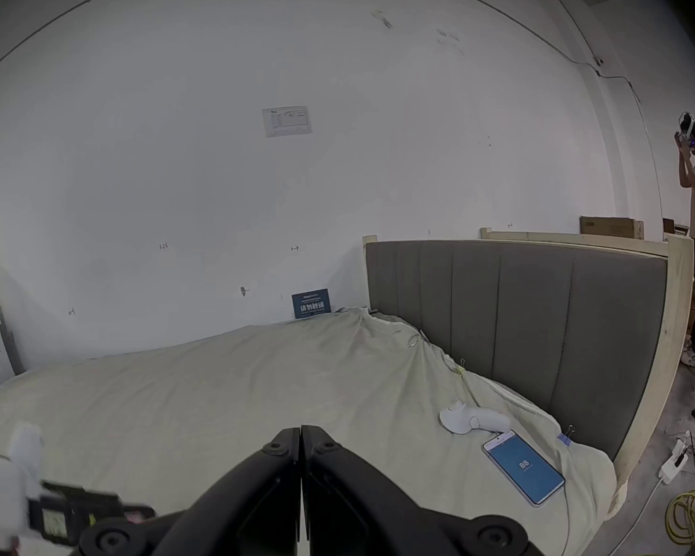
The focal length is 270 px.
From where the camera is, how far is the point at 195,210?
3.510 ft

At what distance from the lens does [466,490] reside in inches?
10.96

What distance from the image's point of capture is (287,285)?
1238mm

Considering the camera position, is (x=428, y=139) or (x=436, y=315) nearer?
(x=436, y=315)

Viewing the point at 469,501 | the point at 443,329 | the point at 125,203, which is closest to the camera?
the point at 469,501

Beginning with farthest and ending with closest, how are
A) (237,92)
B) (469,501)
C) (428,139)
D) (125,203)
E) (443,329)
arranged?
(428,139)
(237,92)
(125,203)
(443,329)
(469,501)

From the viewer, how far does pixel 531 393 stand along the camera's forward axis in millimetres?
399

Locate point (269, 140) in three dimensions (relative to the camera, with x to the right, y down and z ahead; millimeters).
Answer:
(-344, -662, 1143)

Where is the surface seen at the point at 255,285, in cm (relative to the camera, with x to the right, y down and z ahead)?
(-42.1, 3.1, 119.2)

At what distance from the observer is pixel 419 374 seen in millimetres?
584

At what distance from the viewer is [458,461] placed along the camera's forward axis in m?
0.34

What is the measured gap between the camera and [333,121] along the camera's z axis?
1228 mm

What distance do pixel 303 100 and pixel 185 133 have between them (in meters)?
0.59

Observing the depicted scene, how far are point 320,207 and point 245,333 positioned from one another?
0.67 meters

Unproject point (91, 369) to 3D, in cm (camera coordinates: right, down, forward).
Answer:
(-108.6, 36.2, 74.0)

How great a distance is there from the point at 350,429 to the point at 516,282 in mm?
411

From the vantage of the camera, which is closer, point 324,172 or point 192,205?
point 192,205

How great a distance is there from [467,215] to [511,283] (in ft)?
3.98

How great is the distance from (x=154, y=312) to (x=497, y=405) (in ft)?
4.42

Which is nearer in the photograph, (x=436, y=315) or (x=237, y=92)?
(x=436, y=315)

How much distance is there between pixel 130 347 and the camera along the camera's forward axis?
1.00 meters

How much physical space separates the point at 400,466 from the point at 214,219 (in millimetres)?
1167

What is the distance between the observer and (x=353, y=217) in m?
1.31
